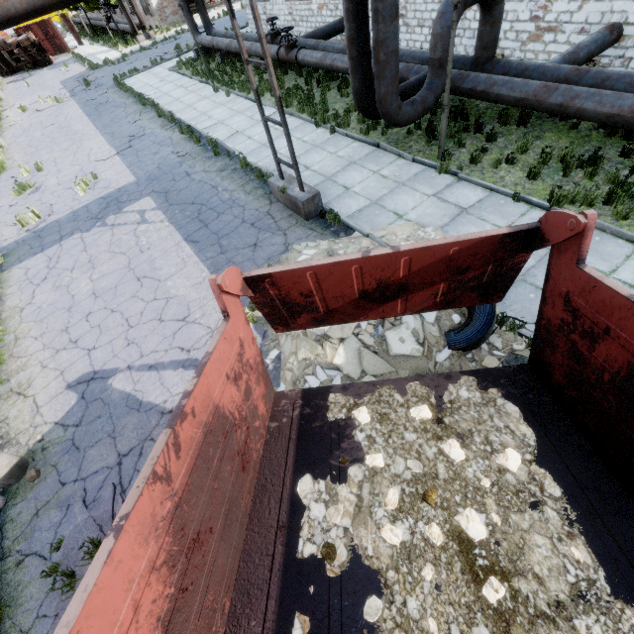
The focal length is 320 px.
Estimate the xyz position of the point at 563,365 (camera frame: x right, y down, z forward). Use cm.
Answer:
(226, 44, 291)

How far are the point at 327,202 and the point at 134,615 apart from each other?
28.0ft

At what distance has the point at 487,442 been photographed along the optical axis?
2.85m

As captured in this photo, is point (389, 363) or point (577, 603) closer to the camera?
point (577, 603)

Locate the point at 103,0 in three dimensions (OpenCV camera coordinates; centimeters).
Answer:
(-1996, -2959, 2964)

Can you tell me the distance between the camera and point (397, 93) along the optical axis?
25.7 ft

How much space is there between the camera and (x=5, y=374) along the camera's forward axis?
7230mm

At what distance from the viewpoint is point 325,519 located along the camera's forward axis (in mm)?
2584

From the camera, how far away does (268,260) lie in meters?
7.76

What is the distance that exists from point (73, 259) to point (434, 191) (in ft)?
34.8

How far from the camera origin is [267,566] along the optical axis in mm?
2420

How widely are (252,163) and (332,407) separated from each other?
32.1 feet

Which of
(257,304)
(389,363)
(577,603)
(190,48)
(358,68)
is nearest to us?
(577,603)

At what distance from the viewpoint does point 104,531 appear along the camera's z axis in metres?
4.77

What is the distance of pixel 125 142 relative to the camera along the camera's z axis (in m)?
15.0

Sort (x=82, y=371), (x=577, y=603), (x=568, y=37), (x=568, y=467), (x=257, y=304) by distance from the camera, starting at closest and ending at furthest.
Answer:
1. (x=577, y=603)
2. (x=568, y=467)
3. (x=257, y=304)
4. (x=82, y=371)
5. (x=568, y=37)

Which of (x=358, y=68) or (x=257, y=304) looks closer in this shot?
(x=257, y=304)

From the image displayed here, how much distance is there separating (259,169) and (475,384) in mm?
9449

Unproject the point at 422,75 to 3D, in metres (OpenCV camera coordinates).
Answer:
(3.11, -7.12, 9.36)

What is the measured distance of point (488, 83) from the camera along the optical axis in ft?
27.5

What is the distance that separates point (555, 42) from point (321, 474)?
14.7 m

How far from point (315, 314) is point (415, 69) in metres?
10.0

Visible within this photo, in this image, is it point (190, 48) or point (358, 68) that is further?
point (190, 48)
